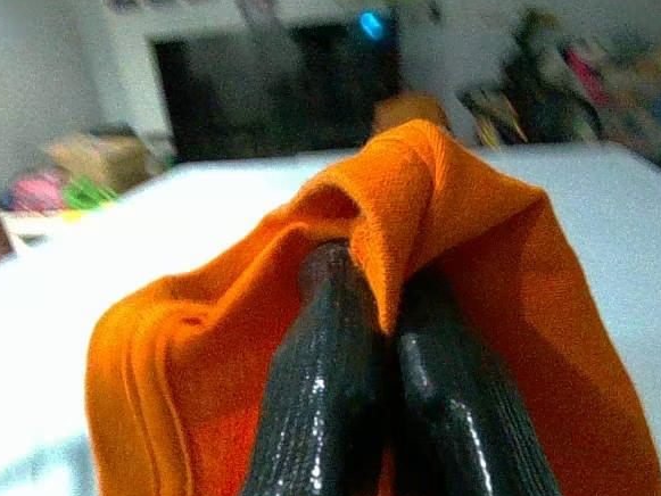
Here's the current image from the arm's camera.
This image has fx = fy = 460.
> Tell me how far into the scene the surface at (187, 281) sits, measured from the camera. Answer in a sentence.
From the viewpoint of this photo, the surface at (187, 281) is 12.1 cm away.
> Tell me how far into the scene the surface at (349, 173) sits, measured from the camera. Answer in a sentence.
From the viewpoint of this photo, the surface at (349, 173) is 8.0 cm away.
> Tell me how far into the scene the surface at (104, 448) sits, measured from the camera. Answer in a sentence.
From the viewpoint of this photo, the surface at (104, 448) is 10.7 cm away.
